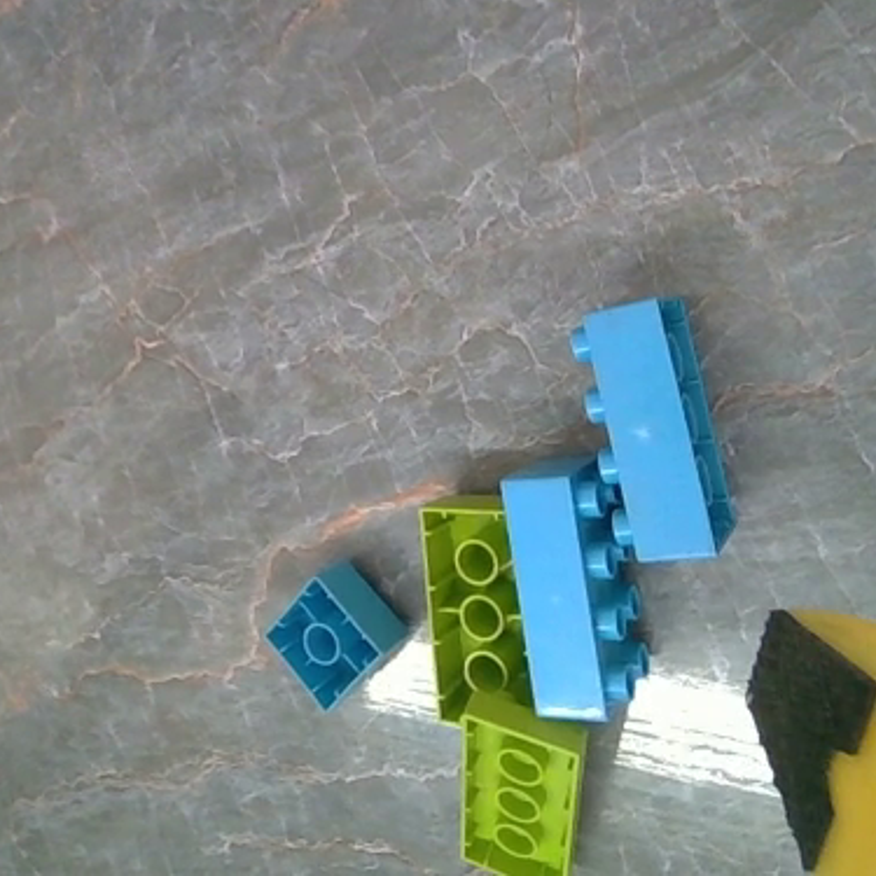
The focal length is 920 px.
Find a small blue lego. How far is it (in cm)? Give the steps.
Position in the image: (335, 636)
Edges: (292, 670), (380, 594)
Apparent span = sqrt((380 - 292)^2 + (670 - 594)^2) = 116 px
True span: about 3.8 cm
Depth = focal length * true span / apparent span = 920 * 3.8 / 116 = 30.1 cm
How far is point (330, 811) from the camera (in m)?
0.31
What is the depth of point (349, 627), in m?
0.29
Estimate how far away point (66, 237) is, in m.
0.37
